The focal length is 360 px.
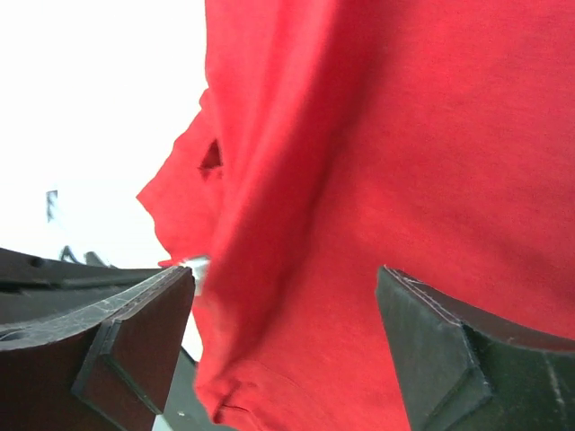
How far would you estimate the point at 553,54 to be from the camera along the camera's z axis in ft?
0.500

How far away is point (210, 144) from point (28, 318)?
0.179 m

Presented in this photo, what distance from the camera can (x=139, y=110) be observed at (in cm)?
39.4

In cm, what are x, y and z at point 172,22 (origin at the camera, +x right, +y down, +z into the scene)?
(-10.6, -18.0, 32.9)

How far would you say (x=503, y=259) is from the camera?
17.8cm

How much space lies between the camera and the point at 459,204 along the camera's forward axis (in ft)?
0.616

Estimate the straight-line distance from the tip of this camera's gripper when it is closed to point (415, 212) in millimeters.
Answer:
98

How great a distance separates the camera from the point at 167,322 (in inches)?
4.48

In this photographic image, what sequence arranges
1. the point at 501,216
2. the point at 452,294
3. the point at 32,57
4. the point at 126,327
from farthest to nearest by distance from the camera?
1. the point at 32,57
2. the point at 452,294
3. the point at 501,216
4. the point at 126,327

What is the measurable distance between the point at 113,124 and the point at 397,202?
38.1 cm

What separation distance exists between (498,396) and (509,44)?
163 millimetres

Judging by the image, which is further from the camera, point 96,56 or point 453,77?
point 96,56

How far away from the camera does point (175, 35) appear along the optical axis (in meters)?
0.329

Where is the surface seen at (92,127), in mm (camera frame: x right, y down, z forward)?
(-268, -121, 488)

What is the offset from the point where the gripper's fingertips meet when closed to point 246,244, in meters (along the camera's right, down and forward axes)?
(-0.025, 0.003, 0.101)

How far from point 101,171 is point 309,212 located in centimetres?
36.8

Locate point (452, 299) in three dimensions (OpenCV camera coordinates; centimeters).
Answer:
(4.7, 2.4, 9.9)

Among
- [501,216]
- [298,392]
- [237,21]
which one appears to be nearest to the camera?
[501,216]

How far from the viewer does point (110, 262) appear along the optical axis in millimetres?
519

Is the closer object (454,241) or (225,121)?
(454,241)

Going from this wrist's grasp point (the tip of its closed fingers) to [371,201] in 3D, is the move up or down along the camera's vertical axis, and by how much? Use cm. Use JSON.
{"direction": "up", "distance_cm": 2.7}

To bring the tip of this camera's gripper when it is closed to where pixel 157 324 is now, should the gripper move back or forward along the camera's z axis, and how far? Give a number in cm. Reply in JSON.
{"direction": "back", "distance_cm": 4.4}

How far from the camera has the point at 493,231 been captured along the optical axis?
17.9 centimetres

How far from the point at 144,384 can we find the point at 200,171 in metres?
0.228

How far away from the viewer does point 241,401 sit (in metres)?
0.341

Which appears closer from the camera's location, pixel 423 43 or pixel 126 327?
pixel 126 327

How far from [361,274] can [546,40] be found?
0.510 ft
